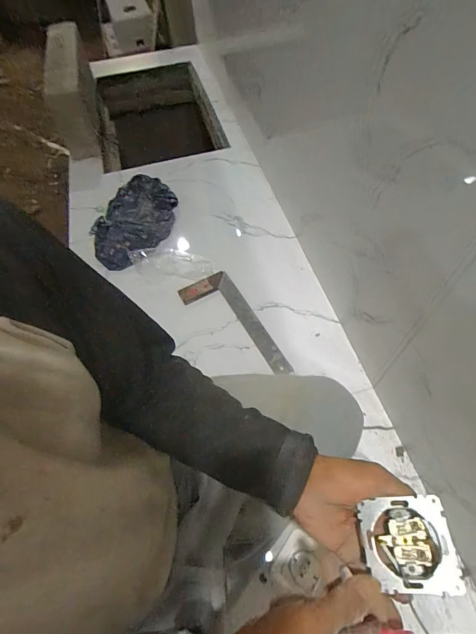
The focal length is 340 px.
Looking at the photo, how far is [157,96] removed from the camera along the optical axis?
1.83 metres

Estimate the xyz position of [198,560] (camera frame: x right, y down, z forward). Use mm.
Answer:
(-49, 300, 420)

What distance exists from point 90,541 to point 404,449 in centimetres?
53.6

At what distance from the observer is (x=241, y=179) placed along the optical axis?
1123 mm

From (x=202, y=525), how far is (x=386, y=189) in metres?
0.51

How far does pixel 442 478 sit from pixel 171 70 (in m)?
1.98

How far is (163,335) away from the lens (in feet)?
1.34

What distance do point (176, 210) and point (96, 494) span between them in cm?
88.4

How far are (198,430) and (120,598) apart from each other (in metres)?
0.17

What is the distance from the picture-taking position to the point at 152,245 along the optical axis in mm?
922

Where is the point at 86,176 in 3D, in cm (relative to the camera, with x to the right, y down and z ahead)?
(-49.3, -45.9, 111.0)

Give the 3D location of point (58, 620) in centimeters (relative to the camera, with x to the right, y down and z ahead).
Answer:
(-13.3, 22.6, 25.4)

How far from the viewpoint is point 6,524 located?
194mm

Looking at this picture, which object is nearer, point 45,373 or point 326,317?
point 45,373

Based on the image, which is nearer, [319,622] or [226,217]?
[319,622]

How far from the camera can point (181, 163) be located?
1182mm

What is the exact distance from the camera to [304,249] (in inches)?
35.36

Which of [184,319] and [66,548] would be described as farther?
[184,319]

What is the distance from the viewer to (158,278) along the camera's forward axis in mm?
865

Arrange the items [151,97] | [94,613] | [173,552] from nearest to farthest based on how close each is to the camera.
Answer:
[94,613] → [173,552] → [151,97]

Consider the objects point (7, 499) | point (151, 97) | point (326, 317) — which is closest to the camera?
point (7, 499)

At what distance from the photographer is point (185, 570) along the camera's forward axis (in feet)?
1.33

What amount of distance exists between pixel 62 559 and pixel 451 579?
0.31 metres
